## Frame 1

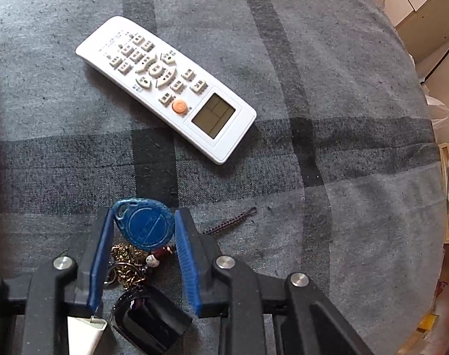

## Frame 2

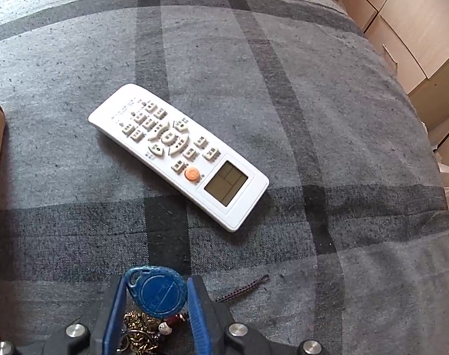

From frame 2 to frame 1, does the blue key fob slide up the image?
Yes.
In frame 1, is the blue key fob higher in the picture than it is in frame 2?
Yes.
